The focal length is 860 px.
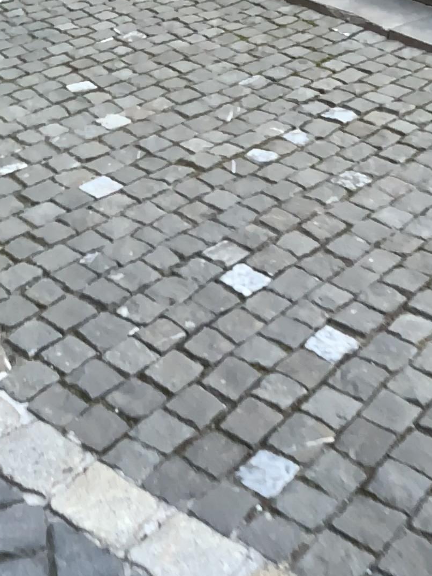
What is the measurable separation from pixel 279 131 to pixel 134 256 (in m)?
0.85

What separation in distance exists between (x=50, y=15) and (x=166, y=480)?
294 centimetres

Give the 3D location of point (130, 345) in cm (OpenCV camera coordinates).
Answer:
(-20, 13, 202)

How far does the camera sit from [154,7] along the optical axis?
13.4 ft

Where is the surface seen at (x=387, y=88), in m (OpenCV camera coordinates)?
(0.62, -0.72, 3.17)

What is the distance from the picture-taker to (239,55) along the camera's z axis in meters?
3.51

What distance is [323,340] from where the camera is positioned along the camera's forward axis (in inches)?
79.0

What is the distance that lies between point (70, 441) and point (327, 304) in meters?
0.73

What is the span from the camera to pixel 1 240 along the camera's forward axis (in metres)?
2.44

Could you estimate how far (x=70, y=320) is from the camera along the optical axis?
83.0 inches

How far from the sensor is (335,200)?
2.53m

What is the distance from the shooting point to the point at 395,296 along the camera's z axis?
7.01 feet

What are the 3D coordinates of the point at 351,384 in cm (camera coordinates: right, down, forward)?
(30, 21, 188)

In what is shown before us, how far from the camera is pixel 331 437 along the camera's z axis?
176 centimetres

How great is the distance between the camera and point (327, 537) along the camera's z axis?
1555 mm
